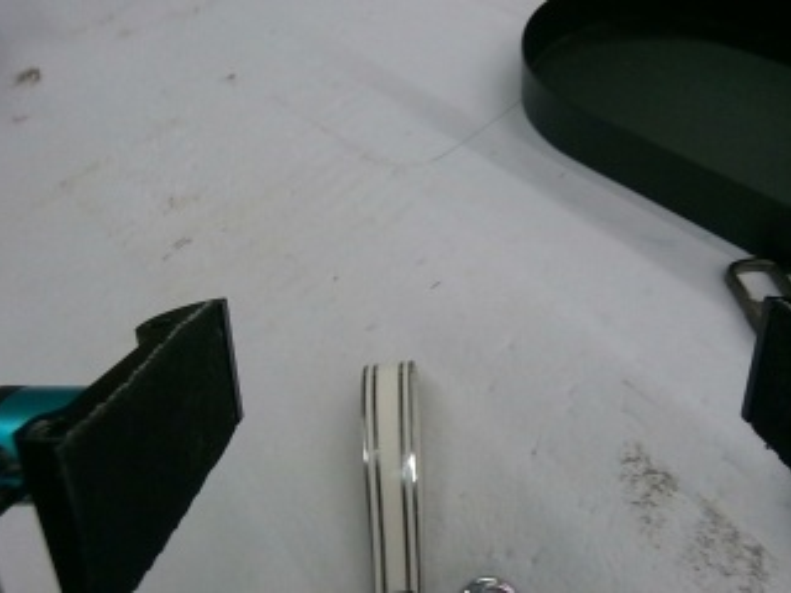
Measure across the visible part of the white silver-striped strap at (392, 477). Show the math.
Real size ≈ 1.5 cm
Endpoints: (367, 479), (416, 477)
Size in pixels = √((416 − 367)² + (479 − 477)²) = 49 px
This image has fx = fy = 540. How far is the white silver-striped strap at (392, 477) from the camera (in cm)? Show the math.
Distance = focal length × real size ÷ size in pixels = 540 × 1.5 ÷ 49 = 16.5 cm
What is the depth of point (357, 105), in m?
0.312
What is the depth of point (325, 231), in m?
0.252
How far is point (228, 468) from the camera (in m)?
0.187
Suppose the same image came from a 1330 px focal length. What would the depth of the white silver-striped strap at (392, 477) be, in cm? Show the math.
Distance = focal length × real size ÷ size in pixels = 1330 × 1.5 ÷ 49 = 40.7 cm
